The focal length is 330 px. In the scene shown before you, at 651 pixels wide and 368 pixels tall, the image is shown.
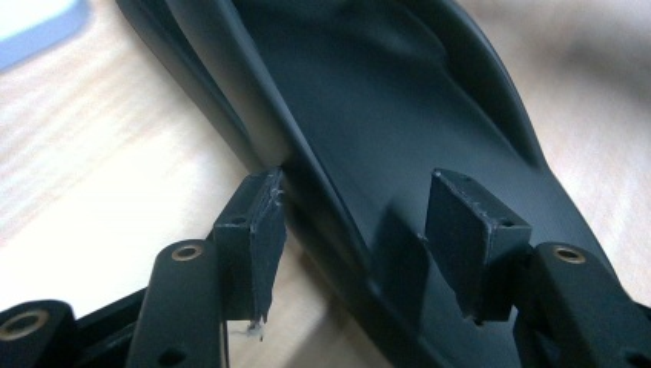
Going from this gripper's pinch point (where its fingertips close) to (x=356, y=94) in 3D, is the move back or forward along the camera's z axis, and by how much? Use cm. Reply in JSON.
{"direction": "forward", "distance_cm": 5.0}

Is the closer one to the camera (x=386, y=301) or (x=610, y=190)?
(x=386, y=301)

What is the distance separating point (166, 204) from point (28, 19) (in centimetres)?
11.0

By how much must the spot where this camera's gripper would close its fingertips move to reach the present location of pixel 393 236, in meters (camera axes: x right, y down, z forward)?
(0.015, 0.011, 0.006)

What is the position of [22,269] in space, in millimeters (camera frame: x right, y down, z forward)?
(-103, 29, 112)

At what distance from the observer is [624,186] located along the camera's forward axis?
15.6cm

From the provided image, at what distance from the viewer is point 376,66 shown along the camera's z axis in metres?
0.171

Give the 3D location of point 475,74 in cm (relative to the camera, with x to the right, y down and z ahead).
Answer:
(7.7, -5.7, 17.1)

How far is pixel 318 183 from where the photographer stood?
0.095 meters

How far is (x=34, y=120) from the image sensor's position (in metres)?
0.138

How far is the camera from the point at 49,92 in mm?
145

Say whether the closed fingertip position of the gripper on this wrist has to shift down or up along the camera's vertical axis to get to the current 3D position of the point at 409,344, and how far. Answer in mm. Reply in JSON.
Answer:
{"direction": "down", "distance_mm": 39}

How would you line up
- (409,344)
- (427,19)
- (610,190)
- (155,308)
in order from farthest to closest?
1. (427,19)
2. (610,190)
3. (409,344)
4. (155,308)

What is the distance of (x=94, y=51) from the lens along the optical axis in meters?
0.159

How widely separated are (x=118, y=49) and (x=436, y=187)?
0.530 ft

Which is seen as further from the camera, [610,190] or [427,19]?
[427,19]

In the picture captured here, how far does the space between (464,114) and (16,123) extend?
201 millimetres

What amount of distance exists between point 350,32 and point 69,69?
13.5 centimetres

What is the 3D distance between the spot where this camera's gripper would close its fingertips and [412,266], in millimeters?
28

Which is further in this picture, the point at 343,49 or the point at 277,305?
the point at 343,49

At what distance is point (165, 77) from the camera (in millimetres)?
156

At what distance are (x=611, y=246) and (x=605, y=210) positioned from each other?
1.7 cm

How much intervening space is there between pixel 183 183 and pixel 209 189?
0.011 metres

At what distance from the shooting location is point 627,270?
0.450 feet

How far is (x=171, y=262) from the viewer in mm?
64

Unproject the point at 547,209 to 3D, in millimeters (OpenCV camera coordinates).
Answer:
(93, 10, 139)

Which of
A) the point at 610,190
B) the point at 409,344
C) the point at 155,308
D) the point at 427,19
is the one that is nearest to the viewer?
the point at 155,308
